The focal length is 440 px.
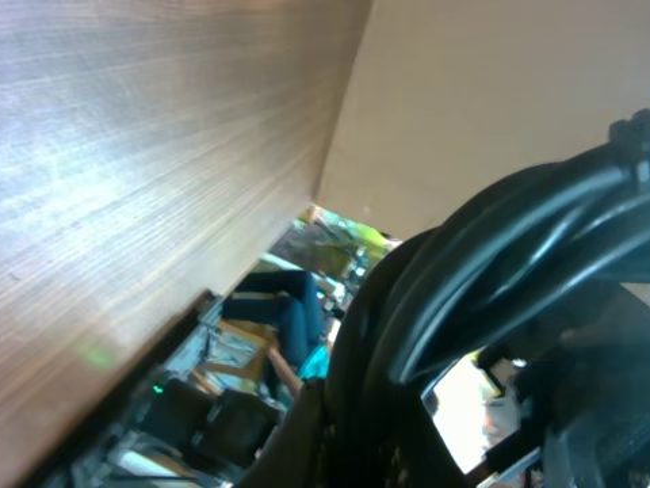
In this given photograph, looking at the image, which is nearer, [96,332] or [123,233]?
[123,233]

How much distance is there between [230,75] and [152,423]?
1.153 ft

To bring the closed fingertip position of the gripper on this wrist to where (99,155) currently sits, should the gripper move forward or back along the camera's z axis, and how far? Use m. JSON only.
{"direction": "forward", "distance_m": 0.204}

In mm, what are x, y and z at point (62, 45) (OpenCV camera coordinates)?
(-136, -104, 239)

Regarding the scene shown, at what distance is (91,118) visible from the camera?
0.915 feet

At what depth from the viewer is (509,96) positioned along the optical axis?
0.682 m

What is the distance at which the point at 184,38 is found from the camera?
324 millimetres

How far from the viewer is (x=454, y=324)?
0.281 feet

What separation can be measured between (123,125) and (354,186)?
59.9cm

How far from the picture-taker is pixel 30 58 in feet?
0.744

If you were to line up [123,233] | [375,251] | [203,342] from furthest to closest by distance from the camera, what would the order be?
[375,251] > [203,342] > [123,233]

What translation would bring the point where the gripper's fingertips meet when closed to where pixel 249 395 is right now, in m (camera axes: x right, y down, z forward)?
(-0.085, 0.126, 0.378)

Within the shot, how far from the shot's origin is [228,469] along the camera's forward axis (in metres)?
0.427

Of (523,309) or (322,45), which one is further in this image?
(322,45)

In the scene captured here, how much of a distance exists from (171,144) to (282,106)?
0.210 metres

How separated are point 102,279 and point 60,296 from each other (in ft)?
0.134

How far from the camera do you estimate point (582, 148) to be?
677 millimetres

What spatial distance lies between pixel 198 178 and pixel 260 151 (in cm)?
13.0

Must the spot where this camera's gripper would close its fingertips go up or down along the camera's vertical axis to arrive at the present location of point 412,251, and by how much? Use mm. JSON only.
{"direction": "up", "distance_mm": 32}

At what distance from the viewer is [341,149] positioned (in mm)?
843

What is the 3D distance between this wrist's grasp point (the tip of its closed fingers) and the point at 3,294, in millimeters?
268

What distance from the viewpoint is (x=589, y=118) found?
0.653 m

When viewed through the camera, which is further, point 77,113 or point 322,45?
point 322,45

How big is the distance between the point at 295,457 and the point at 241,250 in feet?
1.930

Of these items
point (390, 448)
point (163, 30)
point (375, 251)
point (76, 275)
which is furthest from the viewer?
point (375, 251)

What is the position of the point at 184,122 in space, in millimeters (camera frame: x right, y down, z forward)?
(-114, -99, 370)

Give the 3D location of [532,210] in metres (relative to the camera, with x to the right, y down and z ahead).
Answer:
(0.040, -0.006, 0.082)
